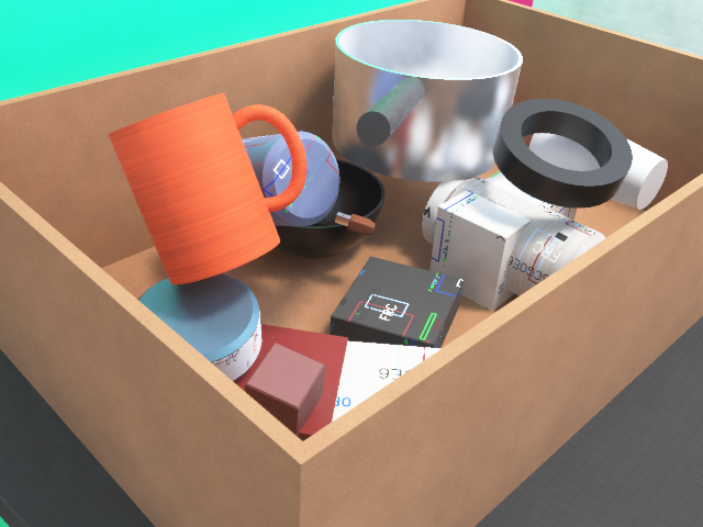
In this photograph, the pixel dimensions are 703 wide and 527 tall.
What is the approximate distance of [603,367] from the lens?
51.9 centimetres

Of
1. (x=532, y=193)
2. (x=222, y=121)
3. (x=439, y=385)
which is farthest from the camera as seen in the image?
(x=532, y=193)

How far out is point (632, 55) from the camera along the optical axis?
0.754 metres

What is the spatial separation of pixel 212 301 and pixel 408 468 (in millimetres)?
199

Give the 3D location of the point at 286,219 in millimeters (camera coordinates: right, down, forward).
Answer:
(-48, -32, 555)

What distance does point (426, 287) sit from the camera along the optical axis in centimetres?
62.5

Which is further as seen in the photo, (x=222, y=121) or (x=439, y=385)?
(x=222, y=121)

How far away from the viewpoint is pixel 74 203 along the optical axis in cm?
62.6

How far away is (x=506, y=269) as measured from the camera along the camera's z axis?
634 millimetres

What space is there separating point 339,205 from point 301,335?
22.0 centimetres

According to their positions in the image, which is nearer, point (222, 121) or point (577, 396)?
point (222, 121)

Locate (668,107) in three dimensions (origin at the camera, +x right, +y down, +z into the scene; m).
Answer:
(0.311, -0.153, 0.747)

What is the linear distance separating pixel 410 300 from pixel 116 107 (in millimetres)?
283

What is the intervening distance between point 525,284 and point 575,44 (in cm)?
31.1

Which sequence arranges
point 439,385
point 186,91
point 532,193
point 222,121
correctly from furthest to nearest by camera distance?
point 186,91 → point 532,193 → point 222,121 → point 439,385

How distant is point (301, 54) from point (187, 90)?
13.0cm

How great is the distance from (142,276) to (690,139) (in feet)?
1.758

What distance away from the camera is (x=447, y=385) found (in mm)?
354

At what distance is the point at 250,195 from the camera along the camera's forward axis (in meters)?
0.483

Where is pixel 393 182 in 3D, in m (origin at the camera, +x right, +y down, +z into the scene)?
(0.046, -0.088, 0.831)

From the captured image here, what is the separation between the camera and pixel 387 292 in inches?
24.25

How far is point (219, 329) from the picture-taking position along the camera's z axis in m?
0.486
